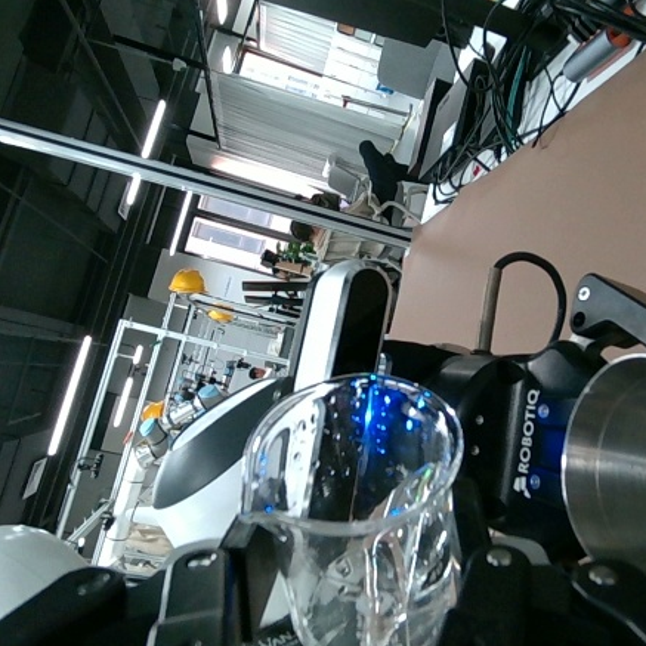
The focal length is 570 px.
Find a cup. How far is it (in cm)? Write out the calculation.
Location: (352, 463)
Endpoints: (243, 509), (451, 514)
Size in the image = √((451 − 243)² + (514 − 509)²) = 208 px
Actual size ≈ 5.2 cm
Distance from the camera = focal length × actual size ÷ size in the image = 570 × 5.2 ÷ 208 = 14.2 cm
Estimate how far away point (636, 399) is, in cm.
17.0
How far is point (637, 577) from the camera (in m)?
0.107
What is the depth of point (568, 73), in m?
0.703
